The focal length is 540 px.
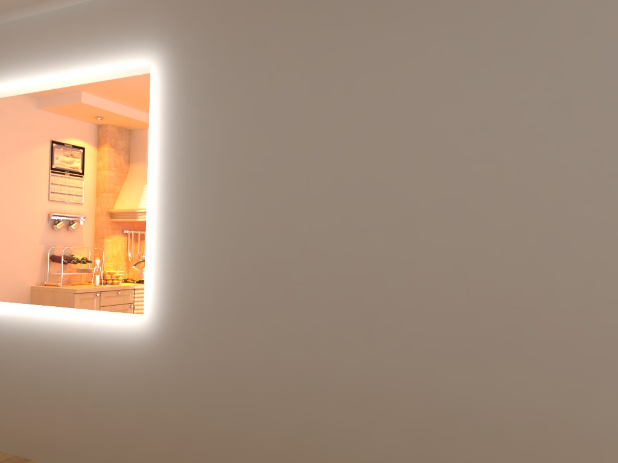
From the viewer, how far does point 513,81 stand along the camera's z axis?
6.81ft

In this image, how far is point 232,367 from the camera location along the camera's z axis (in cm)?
258

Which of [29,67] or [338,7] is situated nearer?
[338,7]

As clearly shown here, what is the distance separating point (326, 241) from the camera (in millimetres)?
2393

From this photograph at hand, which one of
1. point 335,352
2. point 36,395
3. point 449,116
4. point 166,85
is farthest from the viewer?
point 36,395

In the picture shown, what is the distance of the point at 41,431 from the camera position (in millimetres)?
3143

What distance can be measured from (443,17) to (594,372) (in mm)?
1493

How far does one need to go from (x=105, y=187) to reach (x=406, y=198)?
4.42 meters

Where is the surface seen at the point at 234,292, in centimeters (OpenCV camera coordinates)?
(-36, 29, 260)

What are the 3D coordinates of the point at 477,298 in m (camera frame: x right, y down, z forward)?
(0.66, 0.26, 2.10)

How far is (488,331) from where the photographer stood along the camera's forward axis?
2.08 metres

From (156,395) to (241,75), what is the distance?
1692mm

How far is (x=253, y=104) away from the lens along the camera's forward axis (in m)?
2.59

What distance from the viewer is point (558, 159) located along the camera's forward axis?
1.99 metres

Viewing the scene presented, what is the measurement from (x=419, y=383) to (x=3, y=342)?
261 cm

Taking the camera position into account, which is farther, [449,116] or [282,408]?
[282,408]

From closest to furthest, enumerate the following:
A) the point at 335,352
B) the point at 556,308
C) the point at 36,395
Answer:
the point at 556,308, the point at 335,352, the point at 36,395

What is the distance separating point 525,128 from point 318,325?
118cm

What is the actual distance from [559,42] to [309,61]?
104cm

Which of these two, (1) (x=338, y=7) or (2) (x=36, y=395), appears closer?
(1) (x=338, y=7)

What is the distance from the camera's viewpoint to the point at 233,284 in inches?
102

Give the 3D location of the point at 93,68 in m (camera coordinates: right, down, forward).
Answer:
(-1.24, -0.94, 3.07)

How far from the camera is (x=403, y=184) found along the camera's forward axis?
2250 mm
